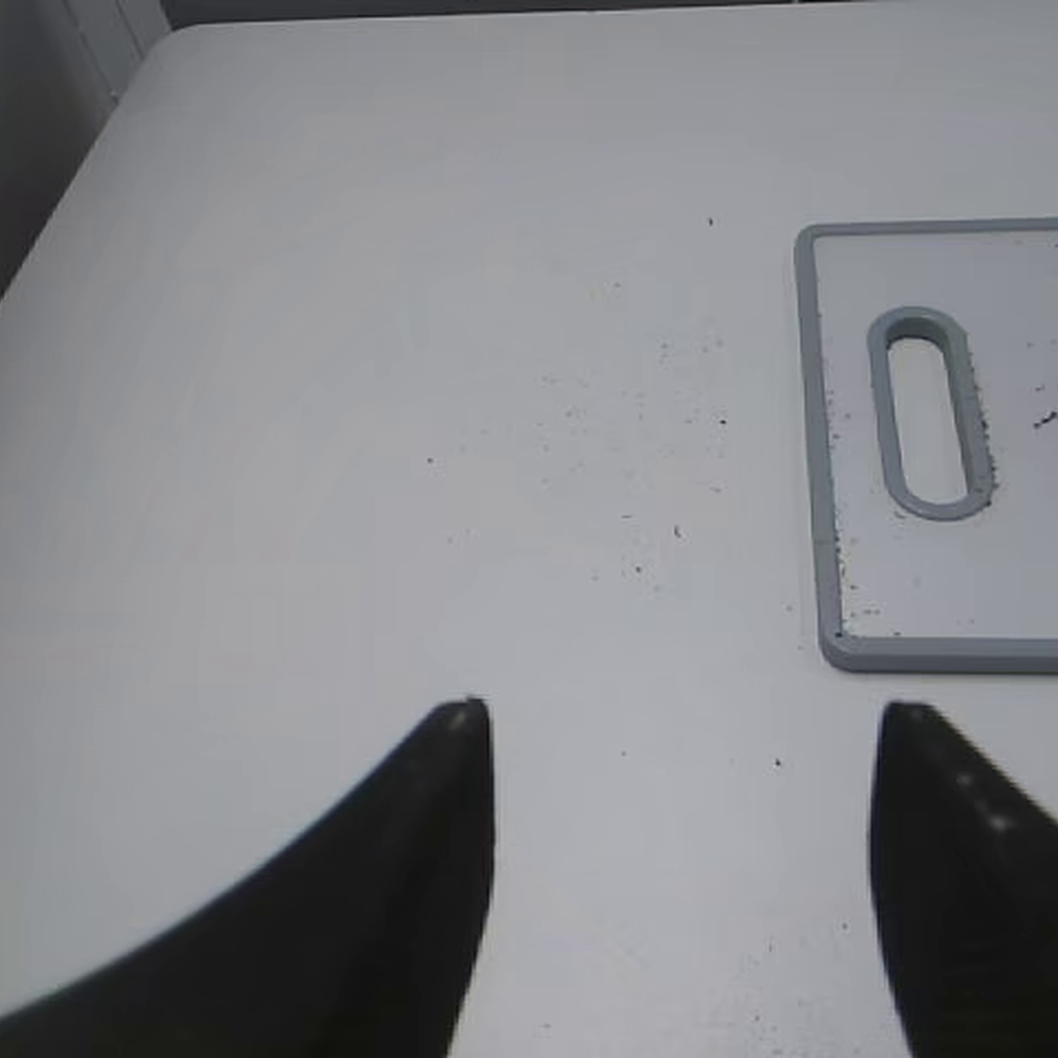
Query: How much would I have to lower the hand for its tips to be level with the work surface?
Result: The drop is 21.5 cm.
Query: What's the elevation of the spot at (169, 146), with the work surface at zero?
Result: It's 0.0 cm up.
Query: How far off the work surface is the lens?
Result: The camera is at 33.0 cm.
